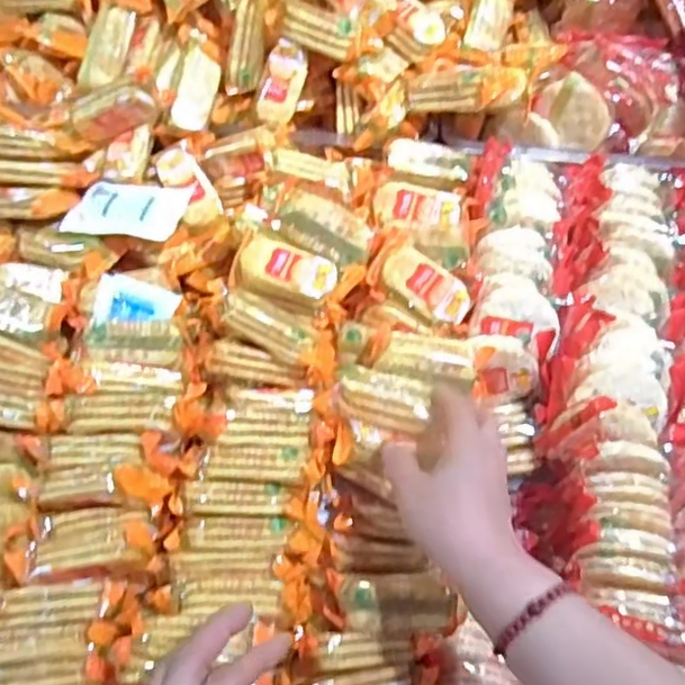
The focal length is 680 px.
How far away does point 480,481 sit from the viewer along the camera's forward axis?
0.419 metres

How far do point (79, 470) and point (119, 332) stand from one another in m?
0.106

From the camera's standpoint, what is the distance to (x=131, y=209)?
55.3cm

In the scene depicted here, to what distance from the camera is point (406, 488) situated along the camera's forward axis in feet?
1.397

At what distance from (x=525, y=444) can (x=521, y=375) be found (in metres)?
0.055

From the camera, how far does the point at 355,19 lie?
24.13 inches

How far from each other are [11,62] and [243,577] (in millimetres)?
504

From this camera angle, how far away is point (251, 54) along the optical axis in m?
0.613

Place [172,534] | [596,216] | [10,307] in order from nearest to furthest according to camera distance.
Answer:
[172,534], [10,307], [596,216]

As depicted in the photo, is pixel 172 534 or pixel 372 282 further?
pixel 372 282

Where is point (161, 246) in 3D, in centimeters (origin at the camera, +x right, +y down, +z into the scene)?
(-14.9, -7.8, 56.4)

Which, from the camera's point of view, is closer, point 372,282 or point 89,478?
point 89,478

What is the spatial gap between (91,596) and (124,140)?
14.66 inches

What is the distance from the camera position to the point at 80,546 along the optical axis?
1.438 ft

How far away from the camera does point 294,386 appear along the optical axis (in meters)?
0.517

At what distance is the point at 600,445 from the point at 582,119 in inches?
12.12

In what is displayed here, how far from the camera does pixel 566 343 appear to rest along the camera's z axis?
542 millimetres

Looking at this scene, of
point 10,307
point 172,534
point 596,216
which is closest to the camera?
point 172,534

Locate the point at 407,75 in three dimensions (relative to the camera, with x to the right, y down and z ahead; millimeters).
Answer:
(60, -246, 644)

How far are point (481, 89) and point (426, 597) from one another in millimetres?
404

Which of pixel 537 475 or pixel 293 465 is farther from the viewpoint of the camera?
pixel 537 475

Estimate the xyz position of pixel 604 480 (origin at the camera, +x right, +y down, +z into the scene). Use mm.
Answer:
(185, 98, 480)

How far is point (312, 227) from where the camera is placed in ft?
1.792
